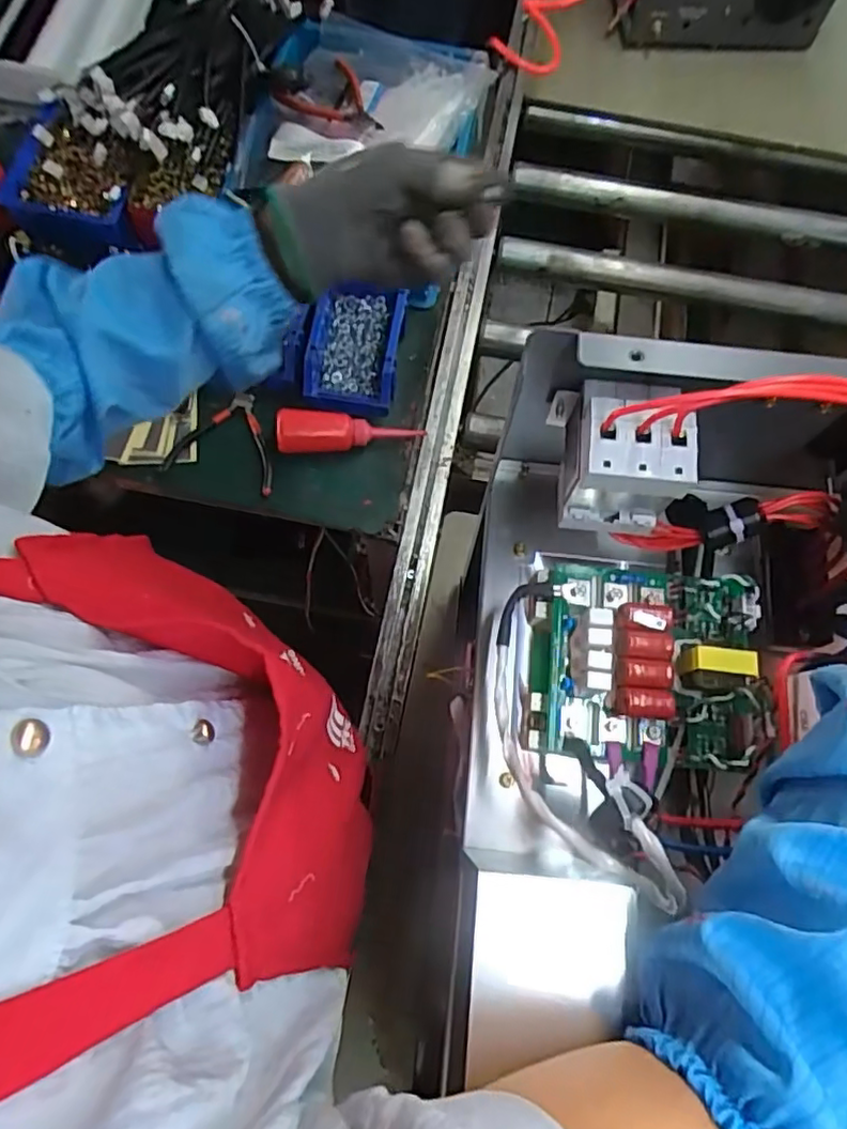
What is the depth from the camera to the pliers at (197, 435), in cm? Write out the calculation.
Opposite edges: (159, 465), (271, 465)
Real span across the line of sight: about 13.0 cm
Span in pixels = 271 - 159 = 112 px
Focal length: about 630 px
Depth = focal length * real span / span in pixels = 630 * 13.0 / 112 = 73.1 cm
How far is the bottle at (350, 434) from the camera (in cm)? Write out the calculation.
Opposite edges: (274, 432), (425, 432)
Real span across the line of sight: about 17.4 cm
Span in pixels = 425 - 274 = 151 px
Depth = focal length * real span / span in pixels = 630 * 17.4 / 151 = 72.6 cm
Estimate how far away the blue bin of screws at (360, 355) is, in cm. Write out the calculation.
Opposite edges: (358, 292), (358, 417)
Real span across the line of sight: about 14.8 cm
Span in pixels = 417 - 292 = 125 px
Depth = focal length * real span / span in pixels = 630 * 14.8 / 125 = 74.6 cm
